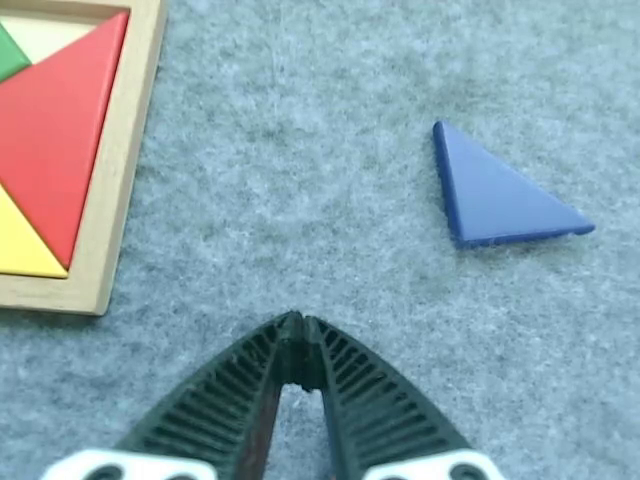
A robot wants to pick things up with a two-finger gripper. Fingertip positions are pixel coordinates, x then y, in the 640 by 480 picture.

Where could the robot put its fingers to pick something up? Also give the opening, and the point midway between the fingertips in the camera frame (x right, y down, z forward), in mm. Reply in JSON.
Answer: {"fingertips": [[438, 270], [526, 155]], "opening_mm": 57, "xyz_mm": [54, -11, 160]}

